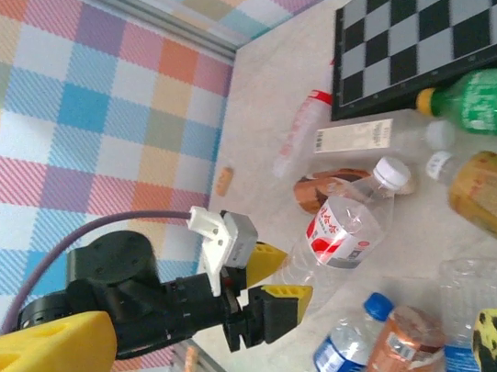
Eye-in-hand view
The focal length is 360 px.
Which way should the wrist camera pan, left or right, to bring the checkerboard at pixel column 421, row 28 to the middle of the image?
Right

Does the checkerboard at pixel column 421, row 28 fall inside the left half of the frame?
No

